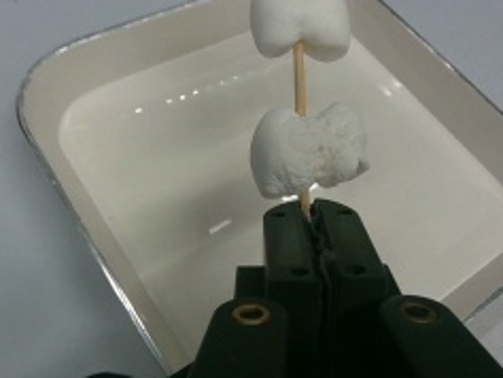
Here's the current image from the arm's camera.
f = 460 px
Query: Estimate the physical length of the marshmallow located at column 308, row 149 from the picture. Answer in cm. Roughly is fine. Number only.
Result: 2
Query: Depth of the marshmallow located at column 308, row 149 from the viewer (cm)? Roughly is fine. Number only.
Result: 9
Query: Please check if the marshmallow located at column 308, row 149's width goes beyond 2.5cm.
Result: no
